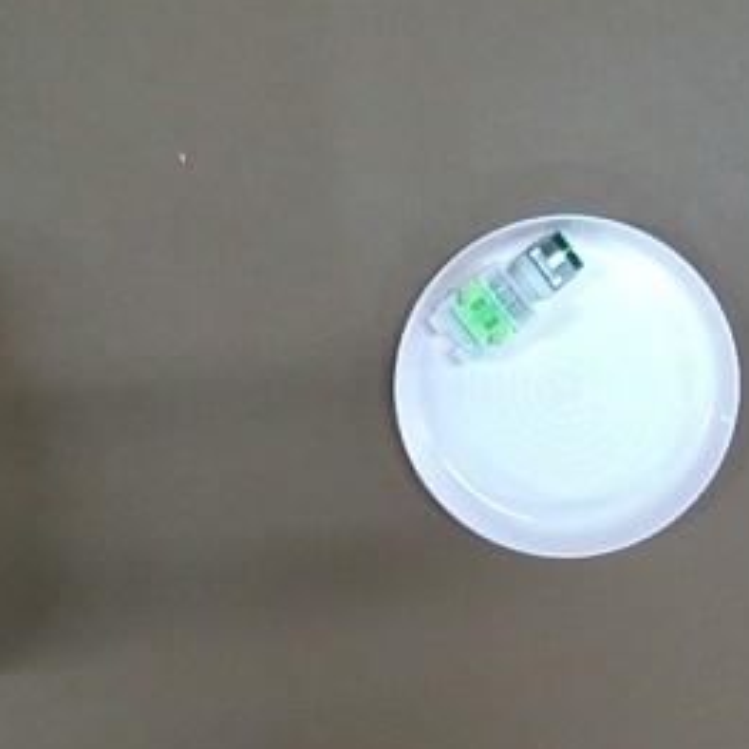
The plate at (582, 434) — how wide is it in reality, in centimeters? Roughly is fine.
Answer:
19 centimeters
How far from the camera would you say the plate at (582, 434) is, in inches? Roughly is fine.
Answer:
24 inches
